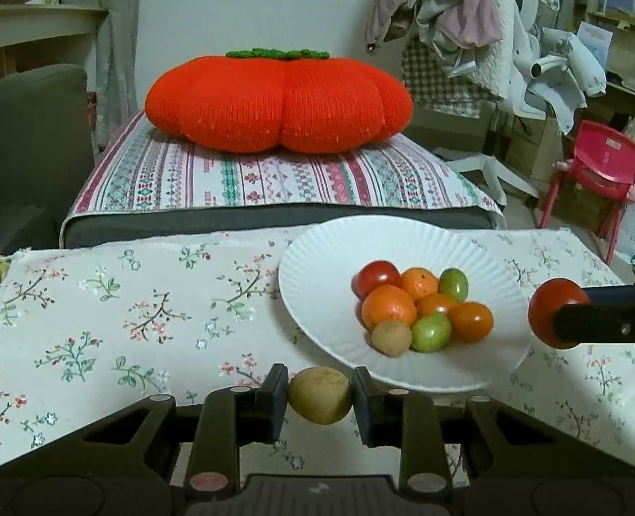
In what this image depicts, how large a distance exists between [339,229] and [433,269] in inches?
3.85

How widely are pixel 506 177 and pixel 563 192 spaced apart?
1.302 feet

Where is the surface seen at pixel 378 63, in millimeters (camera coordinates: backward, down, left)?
(-1759, -1042, -319)

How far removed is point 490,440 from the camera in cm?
6.9

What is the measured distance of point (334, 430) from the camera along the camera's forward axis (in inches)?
8.48

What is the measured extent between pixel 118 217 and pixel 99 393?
0.629 ft

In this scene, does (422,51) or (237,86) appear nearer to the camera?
(237,86)

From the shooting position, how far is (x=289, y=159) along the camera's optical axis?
1.422 ft

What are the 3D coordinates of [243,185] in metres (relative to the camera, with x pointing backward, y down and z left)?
(-0.388, -0.078, 0.079)

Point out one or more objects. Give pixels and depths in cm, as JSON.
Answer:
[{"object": "small tan-yellow fruit", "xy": [320, 395], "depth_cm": 13.3}, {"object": "striped cover", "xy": [255, 182], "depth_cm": 39.5}, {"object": "floral cloth", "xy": [106, 307], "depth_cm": 26.6}, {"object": "big orange pumpkin cushion", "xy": [279, 98], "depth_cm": 37.1}, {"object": "white paper plate", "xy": [324, 267], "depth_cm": 31.8}, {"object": "tomato", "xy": [551, 305], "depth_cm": 15.5}]

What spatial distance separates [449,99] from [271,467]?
1268mm

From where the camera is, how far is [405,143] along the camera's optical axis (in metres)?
0.552

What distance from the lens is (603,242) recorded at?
50.61 inches

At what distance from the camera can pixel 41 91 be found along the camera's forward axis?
0.331 meters

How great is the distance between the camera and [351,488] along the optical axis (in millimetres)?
55

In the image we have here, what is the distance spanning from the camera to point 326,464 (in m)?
0.195

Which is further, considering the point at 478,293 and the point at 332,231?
the point at 332,231

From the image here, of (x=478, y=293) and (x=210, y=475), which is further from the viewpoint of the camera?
(x=478, y=293)
